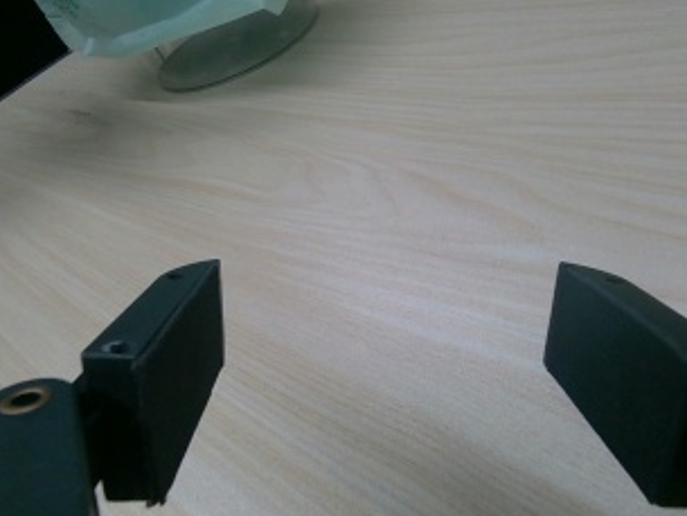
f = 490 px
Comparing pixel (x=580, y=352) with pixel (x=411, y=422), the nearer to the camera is pixel (x=580, y=352).
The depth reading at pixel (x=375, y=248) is 19 centimeters.
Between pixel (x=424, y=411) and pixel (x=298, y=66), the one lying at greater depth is pixel (x=298, y=66).
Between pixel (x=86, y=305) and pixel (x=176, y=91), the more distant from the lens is pixel (x=176, y=91).
